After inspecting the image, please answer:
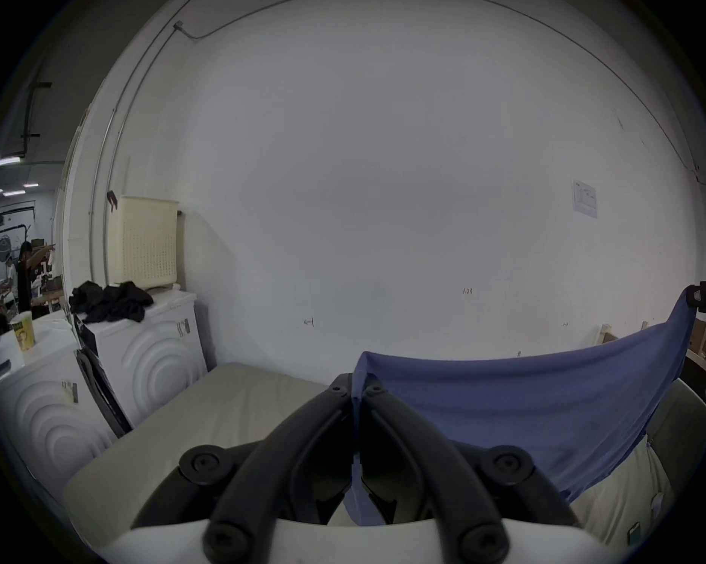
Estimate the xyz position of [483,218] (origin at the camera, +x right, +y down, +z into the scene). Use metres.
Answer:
(0.502, -0.249, 0.706)

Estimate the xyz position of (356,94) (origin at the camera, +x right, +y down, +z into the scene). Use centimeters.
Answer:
(1.2, -81.3, 69.4)

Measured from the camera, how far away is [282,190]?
826mm

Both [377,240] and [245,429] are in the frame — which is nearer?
[245,429]

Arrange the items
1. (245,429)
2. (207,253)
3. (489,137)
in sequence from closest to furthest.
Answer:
(245,429), (489,137), (207,253)

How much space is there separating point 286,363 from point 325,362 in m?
0.208

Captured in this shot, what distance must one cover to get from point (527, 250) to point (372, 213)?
2.187ft

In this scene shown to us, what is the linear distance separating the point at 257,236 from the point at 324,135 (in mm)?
524

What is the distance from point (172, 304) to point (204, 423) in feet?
1.746

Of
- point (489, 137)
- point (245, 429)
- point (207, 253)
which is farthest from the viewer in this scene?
point (207, 253)

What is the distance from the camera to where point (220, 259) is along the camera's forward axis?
941 mm

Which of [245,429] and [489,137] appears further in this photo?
[489,137]

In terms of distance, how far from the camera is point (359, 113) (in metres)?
0.712

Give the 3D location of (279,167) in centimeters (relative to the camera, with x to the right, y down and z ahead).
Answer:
(-32.1, -49.5, 81.2)

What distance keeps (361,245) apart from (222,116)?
1102mm

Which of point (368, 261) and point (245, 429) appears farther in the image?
point (368, 261)

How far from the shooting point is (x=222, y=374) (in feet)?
2.640

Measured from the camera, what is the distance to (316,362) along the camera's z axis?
3.045ft

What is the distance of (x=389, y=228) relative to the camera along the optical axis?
0.780 meters

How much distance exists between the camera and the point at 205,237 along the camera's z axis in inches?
36.99

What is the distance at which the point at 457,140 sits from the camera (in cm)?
66.6

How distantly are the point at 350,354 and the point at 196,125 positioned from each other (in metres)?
1.603

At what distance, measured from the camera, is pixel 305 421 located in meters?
0.064
